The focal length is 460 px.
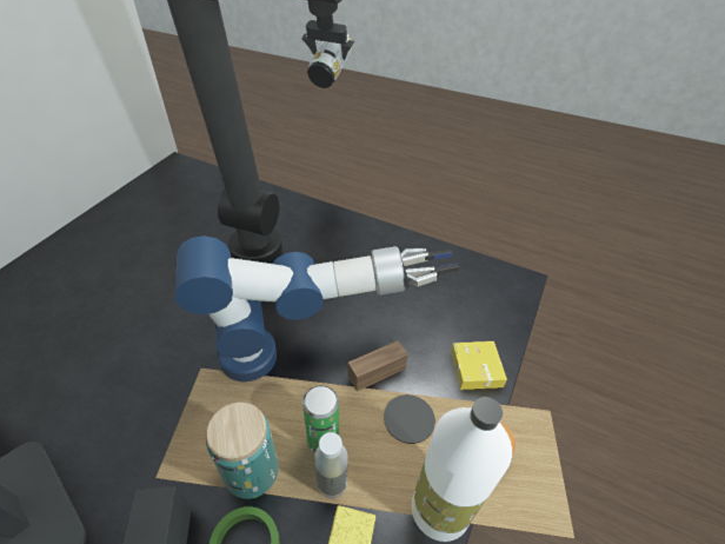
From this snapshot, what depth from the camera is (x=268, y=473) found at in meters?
0.666

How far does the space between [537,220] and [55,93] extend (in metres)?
2.294

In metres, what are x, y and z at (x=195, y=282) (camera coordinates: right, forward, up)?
(-0.234, 0.635, -0.014)

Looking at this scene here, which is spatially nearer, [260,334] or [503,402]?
[260,334]

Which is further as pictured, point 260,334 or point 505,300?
point 505,300

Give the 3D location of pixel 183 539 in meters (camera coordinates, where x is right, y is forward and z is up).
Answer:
(-0.252, 0.630, -0.376)

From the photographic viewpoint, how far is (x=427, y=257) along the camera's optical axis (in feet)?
2.695

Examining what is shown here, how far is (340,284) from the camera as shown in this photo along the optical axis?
0.775 m

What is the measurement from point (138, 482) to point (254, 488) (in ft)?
0.647

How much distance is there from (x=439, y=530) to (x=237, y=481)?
0.947 feet

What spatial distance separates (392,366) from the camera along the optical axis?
82.9 cm

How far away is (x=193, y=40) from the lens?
0.670 metres

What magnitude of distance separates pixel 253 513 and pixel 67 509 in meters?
0.279

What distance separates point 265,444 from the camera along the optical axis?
616 millimetres

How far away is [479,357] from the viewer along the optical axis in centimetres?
85.2

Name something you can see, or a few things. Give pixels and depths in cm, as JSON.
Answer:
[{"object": "block", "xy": [377, 365], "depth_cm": 80.9}, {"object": "bottle", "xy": [331, 466], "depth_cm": 61.6}, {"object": "coaster", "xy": [408, 419], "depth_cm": 78.6}]

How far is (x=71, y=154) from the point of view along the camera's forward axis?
3.514 feet
